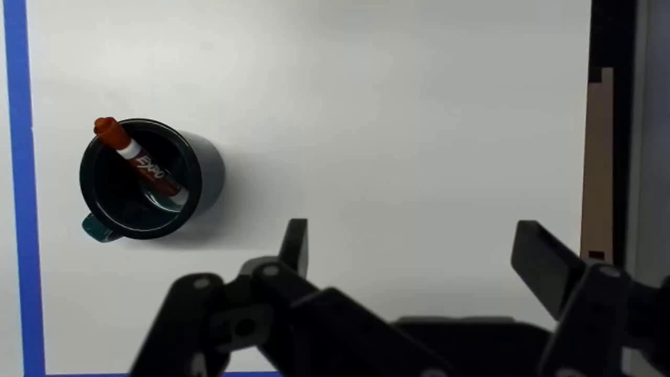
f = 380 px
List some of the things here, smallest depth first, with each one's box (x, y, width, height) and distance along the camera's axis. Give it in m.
- orange Expo marker: [94, 117, 94, 88], 0.305 m
- dark green mug: [80, 118, 145, 124], 0.355 m

